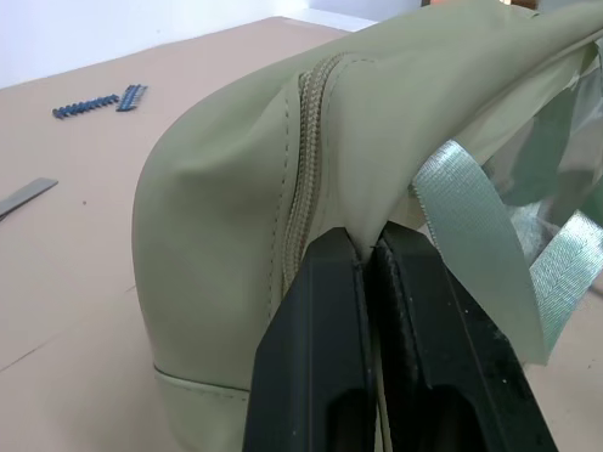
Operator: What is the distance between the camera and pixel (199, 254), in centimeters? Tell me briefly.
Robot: Measured from the camera, pixel (199, 254) is 11.9 centimeters away.
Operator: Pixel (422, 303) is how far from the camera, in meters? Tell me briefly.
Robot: Pixel (422, 303) sits 0.067 meters from the camera.
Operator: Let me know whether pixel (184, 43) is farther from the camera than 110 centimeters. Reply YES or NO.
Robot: NO
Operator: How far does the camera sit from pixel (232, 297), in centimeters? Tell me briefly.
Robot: Pixel (232, 297) lies at roughly 12.0 centimeters from the camera.
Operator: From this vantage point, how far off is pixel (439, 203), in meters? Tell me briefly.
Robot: Pixel (439, 203) sits 0.104 meters from the camera.
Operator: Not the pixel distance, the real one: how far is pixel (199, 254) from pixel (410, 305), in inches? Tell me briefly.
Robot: The segment joining pixel (199, 254) and pixel (410, 305) has a length of 2.6 inches.
